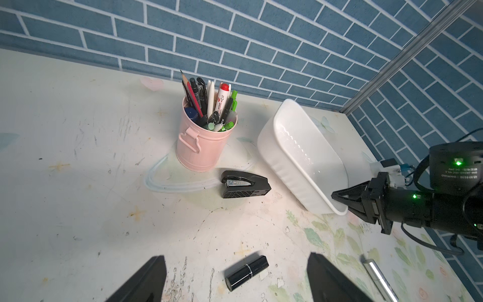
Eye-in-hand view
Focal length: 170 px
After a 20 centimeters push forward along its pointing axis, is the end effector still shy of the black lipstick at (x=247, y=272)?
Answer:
No
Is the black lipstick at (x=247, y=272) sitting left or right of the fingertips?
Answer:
Easy: right.
